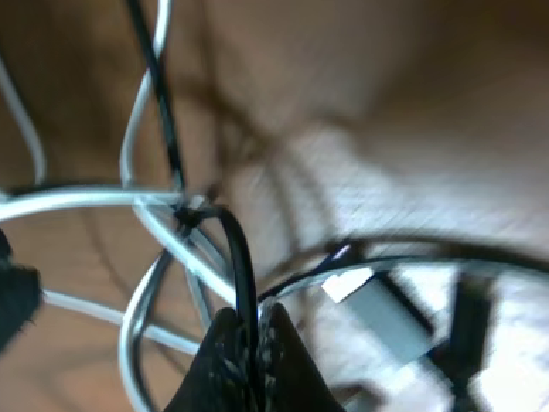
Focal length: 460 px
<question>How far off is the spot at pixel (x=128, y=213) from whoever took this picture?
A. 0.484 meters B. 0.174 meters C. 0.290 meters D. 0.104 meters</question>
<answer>B</answer>
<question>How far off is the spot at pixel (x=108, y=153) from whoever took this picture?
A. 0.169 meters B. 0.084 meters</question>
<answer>A</answer>
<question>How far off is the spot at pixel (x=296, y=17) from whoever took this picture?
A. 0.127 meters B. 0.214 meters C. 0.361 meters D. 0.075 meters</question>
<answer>A</answer>
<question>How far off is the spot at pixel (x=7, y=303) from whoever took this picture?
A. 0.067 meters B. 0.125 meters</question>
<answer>B</answer>
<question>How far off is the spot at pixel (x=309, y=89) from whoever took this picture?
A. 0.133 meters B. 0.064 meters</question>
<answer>A</answer>
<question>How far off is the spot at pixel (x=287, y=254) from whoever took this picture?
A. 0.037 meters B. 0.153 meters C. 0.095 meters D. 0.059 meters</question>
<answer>B</answer>
